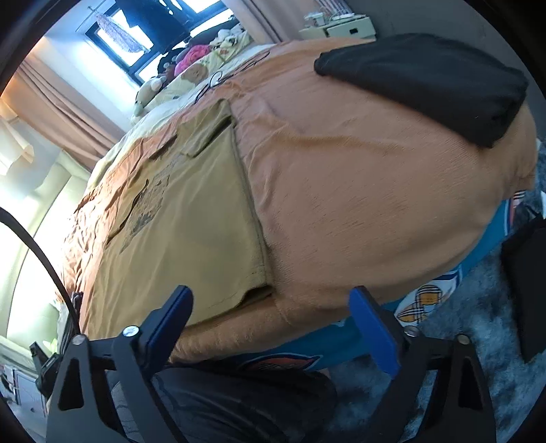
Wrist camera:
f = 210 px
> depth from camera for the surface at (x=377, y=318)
7.1 centimetres
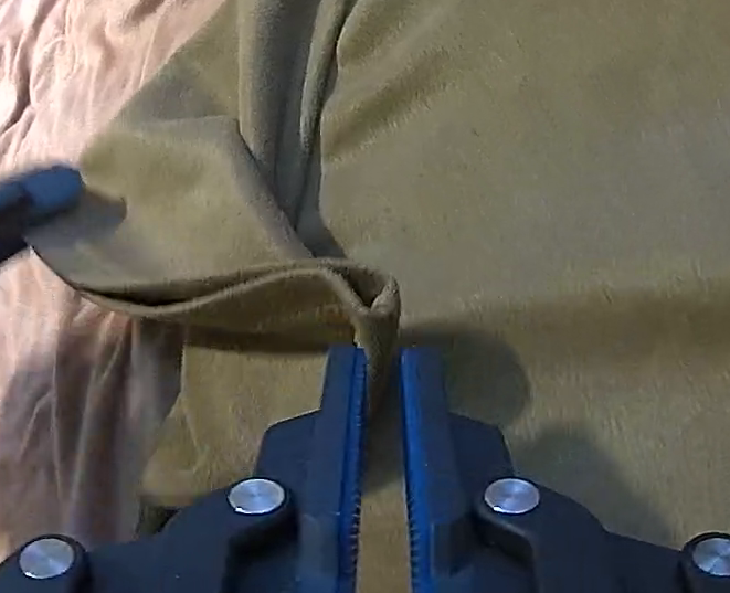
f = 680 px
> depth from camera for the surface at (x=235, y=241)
16.6 centimetres
